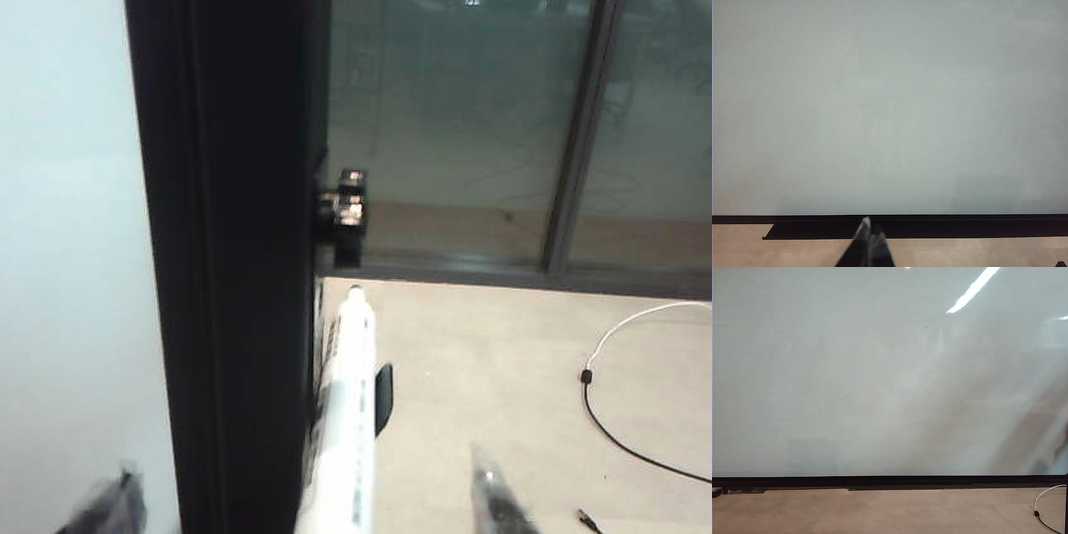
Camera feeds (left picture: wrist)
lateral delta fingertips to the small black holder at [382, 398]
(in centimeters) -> Right 1.3 centimeters.
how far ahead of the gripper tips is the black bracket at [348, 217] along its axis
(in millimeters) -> 45 millimeters.
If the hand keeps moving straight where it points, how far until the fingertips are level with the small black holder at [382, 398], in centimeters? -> 4.7 centimeters.
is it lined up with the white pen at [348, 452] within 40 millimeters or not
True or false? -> True.
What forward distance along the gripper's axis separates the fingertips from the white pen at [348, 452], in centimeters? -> 2.1 centimeters.
